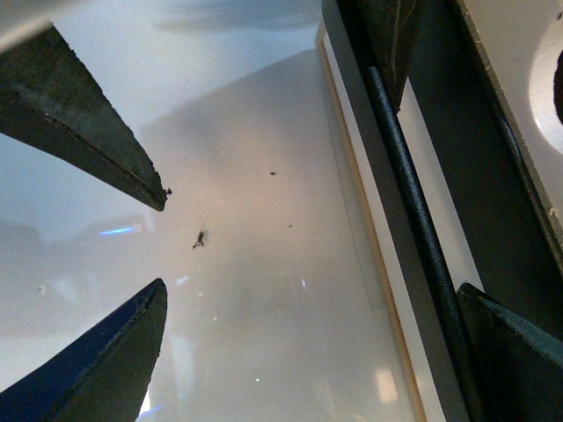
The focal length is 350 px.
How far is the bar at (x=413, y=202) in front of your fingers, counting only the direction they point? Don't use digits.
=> Five millimetres.
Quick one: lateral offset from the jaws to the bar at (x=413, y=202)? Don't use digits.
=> Twenty-seven millimetres to the right.
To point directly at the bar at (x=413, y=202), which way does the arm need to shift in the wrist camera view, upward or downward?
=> Up.
